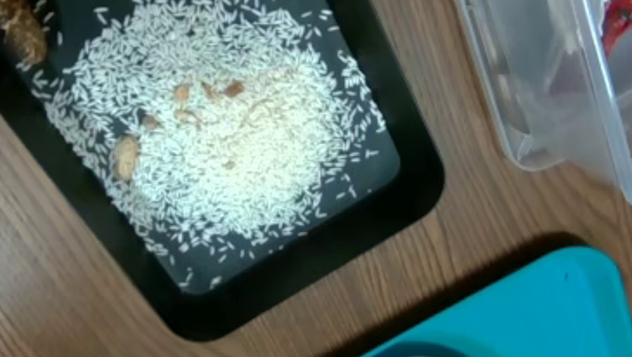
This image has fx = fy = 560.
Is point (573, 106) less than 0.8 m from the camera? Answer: yes
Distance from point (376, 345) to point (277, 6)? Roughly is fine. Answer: ~25 cm
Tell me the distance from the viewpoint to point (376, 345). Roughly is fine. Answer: ~41 cm
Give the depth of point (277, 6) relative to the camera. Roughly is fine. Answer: ~32 cm
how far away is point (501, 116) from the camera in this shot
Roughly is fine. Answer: ~38 cm
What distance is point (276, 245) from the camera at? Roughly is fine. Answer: ~36 cm
